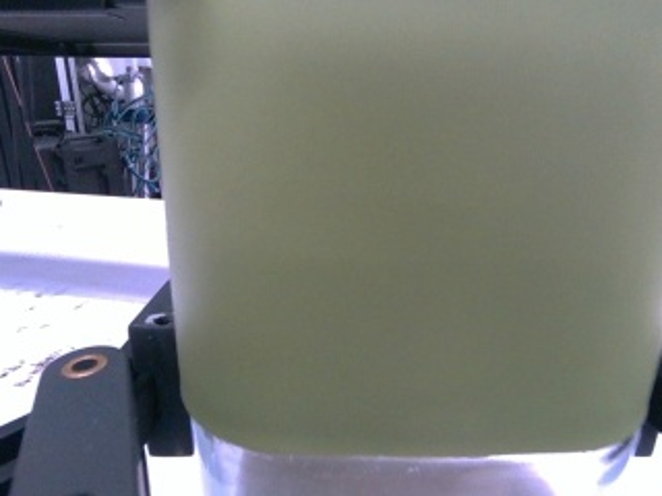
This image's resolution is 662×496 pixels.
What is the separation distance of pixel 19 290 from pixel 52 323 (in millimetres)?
55

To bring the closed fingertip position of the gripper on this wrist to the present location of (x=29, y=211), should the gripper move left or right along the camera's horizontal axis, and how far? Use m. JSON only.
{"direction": "left", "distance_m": 0.295}

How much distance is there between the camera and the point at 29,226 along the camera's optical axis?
384 millimetres

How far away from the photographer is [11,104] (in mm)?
1200

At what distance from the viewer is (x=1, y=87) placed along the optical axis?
1.15 meters

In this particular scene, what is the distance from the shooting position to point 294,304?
4.9 centimetres

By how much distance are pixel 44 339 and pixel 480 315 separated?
0.745ft

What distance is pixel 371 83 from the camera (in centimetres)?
4.2

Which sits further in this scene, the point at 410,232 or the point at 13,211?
the point at 13,211

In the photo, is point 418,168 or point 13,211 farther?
point 13,211

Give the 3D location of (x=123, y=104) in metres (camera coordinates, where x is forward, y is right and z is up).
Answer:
(2.275, -1.048, 0.727)

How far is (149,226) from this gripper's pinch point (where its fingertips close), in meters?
0.32

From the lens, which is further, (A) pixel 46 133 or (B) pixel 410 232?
(A) pixel 46 133

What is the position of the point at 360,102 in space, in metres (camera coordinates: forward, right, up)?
(0.043, 0.003, 0.014)

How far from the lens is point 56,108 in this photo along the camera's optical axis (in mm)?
2159

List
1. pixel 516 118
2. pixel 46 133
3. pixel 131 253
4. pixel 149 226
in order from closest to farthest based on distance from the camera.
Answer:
1. pixel 516 118
2. pixel 131 253
3. pixel 149 226
4. pixel 46 133

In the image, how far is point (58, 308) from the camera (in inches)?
9.57

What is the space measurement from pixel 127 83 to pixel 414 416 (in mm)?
2621

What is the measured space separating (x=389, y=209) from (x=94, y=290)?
26.5 cm

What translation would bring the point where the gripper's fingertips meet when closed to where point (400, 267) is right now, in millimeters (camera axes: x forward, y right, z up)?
(-65, -4, 4)

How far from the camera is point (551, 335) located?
49 mm

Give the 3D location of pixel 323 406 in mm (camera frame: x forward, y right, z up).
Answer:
(52, -1, -18)

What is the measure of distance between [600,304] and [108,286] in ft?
0.91

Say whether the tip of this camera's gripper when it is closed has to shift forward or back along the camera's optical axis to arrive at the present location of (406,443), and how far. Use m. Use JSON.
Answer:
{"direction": "back", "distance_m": 0.060}

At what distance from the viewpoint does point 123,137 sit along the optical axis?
6.862ft

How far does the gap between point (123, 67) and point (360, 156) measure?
2.88m

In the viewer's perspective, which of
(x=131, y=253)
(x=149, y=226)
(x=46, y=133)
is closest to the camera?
(x=131, y=253)
